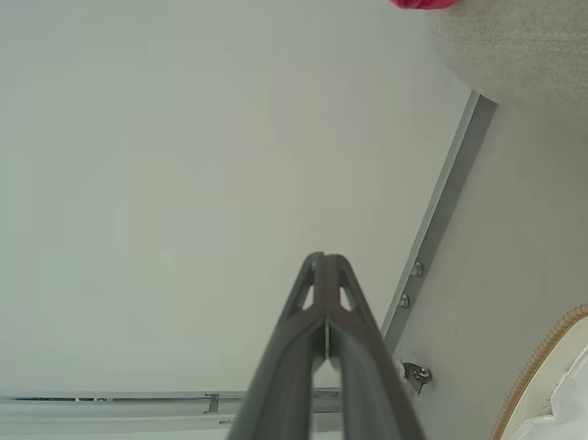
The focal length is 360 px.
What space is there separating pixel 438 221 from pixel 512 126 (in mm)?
250

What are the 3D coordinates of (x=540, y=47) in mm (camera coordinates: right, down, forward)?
(145, -103, 219)

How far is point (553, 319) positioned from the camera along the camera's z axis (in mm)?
510

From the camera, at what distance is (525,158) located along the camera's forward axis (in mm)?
621

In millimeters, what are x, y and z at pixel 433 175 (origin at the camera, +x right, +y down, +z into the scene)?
(294, -95, 780)

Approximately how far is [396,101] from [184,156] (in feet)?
1.33

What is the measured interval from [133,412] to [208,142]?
0.70m

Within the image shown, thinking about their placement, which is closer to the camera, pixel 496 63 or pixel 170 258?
pixel 496 63

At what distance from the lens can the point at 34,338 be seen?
819 millimetres

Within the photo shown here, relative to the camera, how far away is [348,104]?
0.71 m

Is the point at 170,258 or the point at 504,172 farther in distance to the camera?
the point at 170,258

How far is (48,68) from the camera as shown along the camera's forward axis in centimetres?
61.9

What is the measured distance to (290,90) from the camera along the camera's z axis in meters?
0.69

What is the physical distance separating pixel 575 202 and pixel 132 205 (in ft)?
2.45

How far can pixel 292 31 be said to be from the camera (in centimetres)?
65.1

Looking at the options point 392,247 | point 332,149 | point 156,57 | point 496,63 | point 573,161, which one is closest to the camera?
point 496,63

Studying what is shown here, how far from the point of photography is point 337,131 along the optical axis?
0.73 metres

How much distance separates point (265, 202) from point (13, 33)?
1.556 ft

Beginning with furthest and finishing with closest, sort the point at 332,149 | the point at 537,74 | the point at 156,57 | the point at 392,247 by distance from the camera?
the point at 392,247 > the point at 332,149 > the point at 156,57 > the point at 537,74

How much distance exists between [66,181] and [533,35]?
2.383 feet

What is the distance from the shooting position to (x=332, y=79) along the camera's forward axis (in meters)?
0.69

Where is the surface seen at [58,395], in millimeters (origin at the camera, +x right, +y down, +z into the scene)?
(-597, 445, 907)

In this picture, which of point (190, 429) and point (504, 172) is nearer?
point (504, 172)
